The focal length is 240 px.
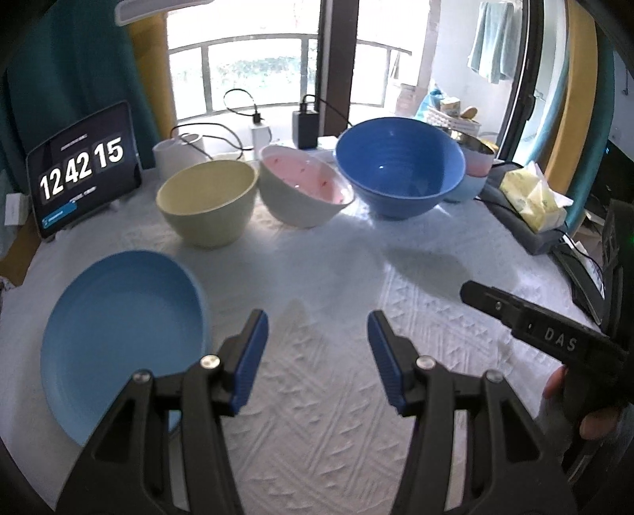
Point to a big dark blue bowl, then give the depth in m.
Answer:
[400,170], 0.334 m

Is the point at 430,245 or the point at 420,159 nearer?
the point at 430,245

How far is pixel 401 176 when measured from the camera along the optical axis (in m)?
0.335

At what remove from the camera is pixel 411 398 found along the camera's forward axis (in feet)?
0.214

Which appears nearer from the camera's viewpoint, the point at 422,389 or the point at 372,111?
the point at 422,389

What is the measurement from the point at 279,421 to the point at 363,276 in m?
0.159

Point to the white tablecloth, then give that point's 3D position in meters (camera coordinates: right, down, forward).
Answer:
(337,277), at (0.022, 0.022, 0.241)

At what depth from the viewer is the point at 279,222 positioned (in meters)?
0.296

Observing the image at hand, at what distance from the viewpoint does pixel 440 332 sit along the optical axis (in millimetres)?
199

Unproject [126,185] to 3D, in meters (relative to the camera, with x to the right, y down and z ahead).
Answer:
(-0.321, -0.120, 0.307)

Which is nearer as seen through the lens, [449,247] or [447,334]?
[447,334]

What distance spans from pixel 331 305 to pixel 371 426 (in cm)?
11.4

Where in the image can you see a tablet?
[83, 166]

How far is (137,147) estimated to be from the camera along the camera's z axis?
326 millimetres

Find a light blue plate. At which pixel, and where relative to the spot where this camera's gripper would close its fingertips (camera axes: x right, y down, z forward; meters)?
(119, 329), offset (-0.192, 0.037, 0.042)

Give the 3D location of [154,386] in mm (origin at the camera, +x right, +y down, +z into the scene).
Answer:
(-57, 46, 62)

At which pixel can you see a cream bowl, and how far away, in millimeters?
(206, 202), 291 millimeters

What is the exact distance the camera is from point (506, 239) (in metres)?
0.292

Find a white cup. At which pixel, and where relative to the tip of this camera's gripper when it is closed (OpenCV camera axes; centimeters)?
(178,155), offset (-22.2, -19.9, 19.5)

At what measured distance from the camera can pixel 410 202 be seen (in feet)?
0.762

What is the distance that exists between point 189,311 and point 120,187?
0.305 meters

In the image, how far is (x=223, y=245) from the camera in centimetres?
26.1

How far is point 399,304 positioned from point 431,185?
0.631 ft
